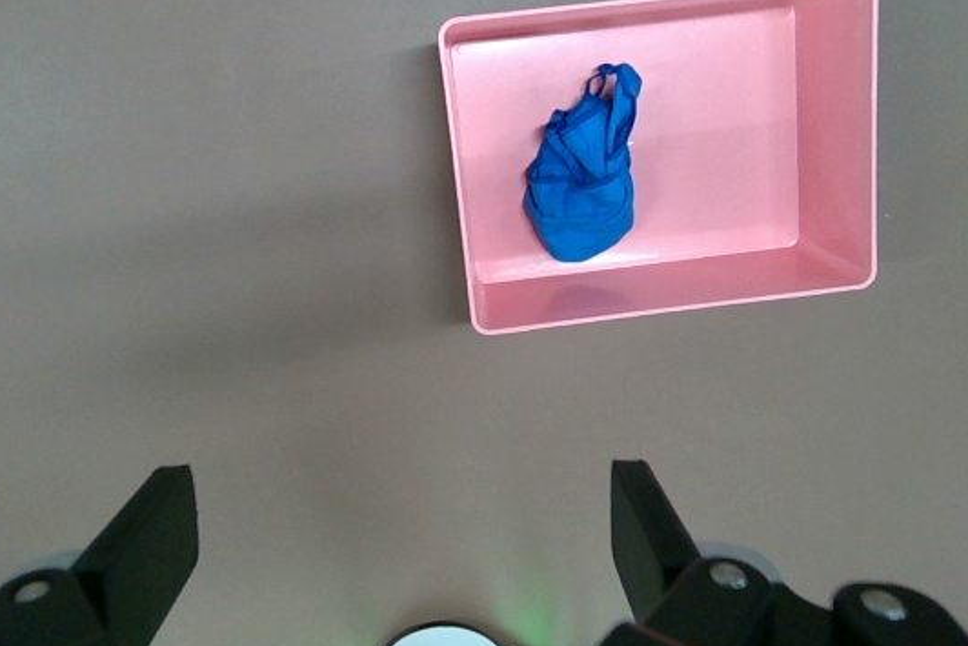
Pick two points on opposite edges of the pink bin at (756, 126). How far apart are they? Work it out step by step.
True span ≈ 33.0 cm
Edges: (456, 178), (874, 130)
Apparent span = sqrt((874 - 456)^2 + (178 - 130)^2) = 421 px
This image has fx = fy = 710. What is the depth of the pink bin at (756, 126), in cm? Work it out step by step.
Depth = focal length * true span / apparent span = 710 * 33.0 / 421 = 55.7 cm
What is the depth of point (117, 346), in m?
0.644
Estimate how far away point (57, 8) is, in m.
0.582
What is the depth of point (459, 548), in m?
0.694
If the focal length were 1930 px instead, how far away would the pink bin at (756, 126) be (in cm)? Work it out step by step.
Depth = focal length * true span / apparent span = 1930 * 33.0 / 421 = 151.3 cm
